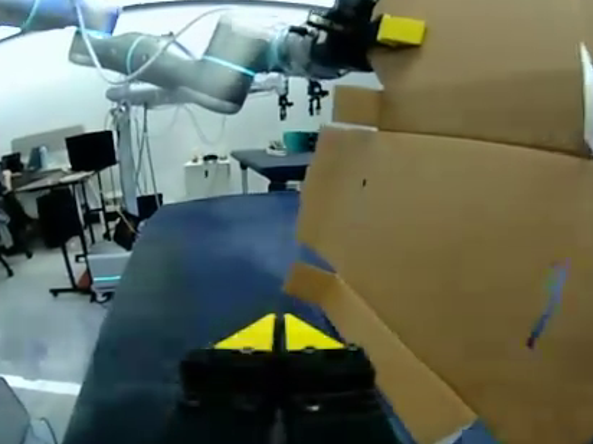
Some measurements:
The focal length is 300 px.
- How far apart, point to point, are the spot at pixel (x=174, y=380) and the spot at pixel (x=298, y=43)?
(a) 27.3 inches
(b) 16.5 inches
- (b)
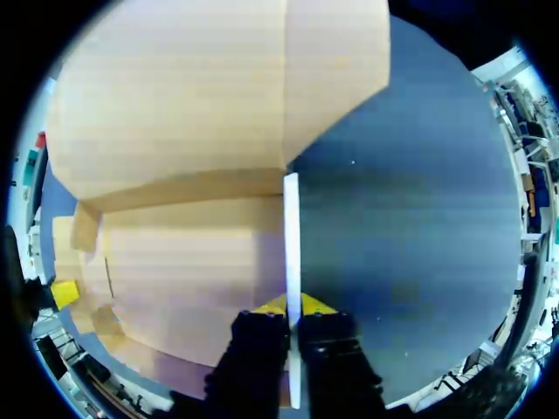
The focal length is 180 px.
- How far apart, point to point, are the spot at pixel (x=389, y=333) and the spot at pixel (x=197, y=331)?
(a) 6.1 inches
(b) 9.6 inches
- (a)
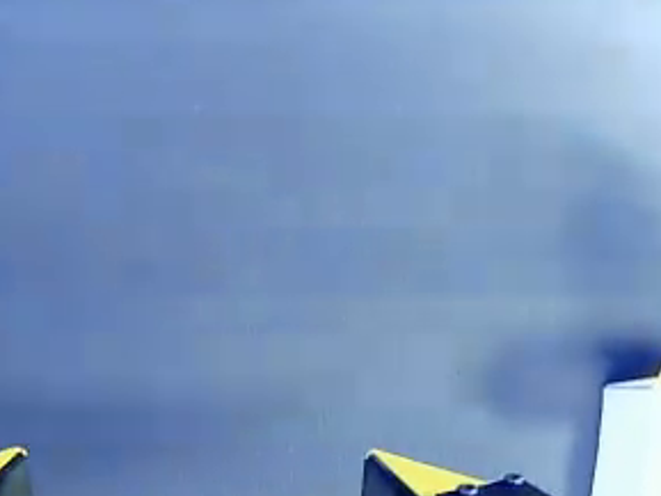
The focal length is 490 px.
- How far apart, point to point, are the spot at pixel (x=495, y=69) and the spot at pixel (x=252, y=172)?
(a) 6.5 inches
(b) 3.5 inches
- (a)
